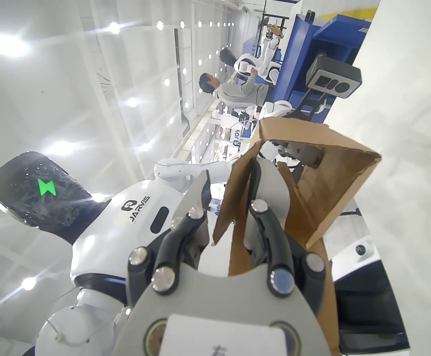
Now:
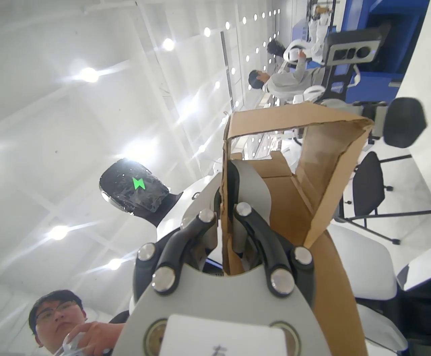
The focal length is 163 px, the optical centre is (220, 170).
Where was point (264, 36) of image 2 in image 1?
[217, 45]
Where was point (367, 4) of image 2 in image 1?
[310, 32]
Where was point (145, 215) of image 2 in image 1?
[56, 230]
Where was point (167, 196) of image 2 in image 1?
[88, 204]
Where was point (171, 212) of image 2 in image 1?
[92, 226]
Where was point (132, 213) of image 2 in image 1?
[37, 227]
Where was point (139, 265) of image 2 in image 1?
on the gripper
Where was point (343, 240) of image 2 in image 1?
hidden
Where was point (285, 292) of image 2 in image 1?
on the gripper
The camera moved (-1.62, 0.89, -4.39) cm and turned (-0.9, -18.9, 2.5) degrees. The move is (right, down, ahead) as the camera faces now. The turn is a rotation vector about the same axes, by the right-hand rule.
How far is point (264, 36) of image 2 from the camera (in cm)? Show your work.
Same point in image 1: (217, 45)
Lens distortion: too large to triangulate
Estimated depth ≈ 595.7 cm
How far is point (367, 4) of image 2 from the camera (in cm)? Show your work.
Same point in image 1: (310, 32)
Lens distortion: too large to triangulate
Estimated depth ≈ 63.7 cm
